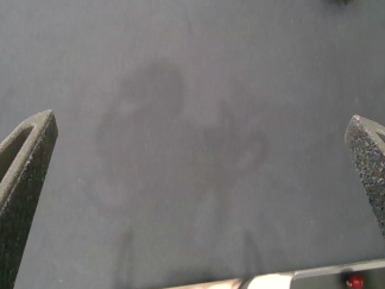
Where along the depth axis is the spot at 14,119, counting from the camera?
The depth is 36.6 centimetres.
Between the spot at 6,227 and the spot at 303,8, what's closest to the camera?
The closer one is the spot at 6,227.
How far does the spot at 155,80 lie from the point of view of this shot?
I'd say 38.2 centimetres.
